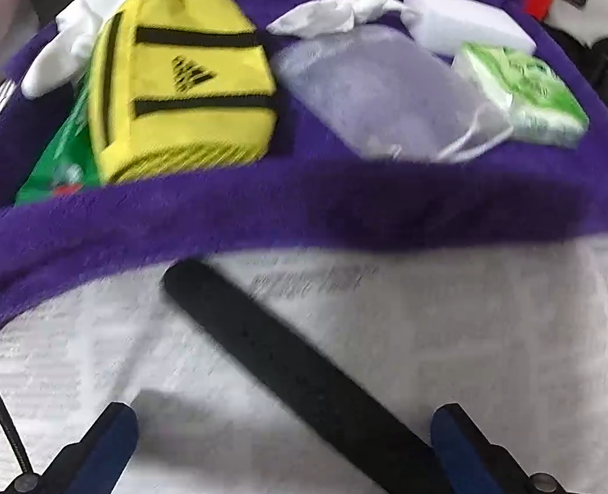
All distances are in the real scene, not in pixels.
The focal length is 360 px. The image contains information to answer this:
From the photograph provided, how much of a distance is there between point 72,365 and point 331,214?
10.7 centimetres

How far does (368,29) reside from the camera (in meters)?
0.18

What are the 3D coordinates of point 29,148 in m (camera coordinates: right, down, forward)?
(-0.127, -0.053, 0.128)

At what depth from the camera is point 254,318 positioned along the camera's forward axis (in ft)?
0.36

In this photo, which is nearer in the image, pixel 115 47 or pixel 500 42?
pixel 115 47

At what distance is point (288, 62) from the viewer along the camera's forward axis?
0.546ft

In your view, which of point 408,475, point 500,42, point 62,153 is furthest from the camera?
point 500,42

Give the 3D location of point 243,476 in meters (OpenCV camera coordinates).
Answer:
(-0.018, 0.068, 0.089)

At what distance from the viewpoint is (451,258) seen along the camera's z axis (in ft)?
0.42

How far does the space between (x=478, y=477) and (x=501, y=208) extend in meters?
0.10

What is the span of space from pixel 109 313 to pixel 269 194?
0.231ft

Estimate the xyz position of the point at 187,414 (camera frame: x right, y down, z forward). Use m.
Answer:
(-0.036, 0.051, 0.098)

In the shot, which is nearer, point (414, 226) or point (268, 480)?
point (268, 480)

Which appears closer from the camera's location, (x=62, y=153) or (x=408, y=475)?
(x=408, y=475)

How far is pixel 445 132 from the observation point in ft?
0.46

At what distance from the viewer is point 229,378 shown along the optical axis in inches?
4.09

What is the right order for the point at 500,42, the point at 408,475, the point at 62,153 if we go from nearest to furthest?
the point at 408,475
the point at 62,153
the point at 500,42

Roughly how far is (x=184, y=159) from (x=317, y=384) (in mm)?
87

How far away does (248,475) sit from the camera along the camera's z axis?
0.09 meters

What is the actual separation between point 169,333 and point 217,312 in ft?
0.06

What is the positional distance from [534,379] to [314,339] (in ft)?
0.28

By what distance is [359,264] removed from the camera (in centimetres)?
12.4

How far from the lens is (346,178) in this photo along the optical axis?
11.0 cm
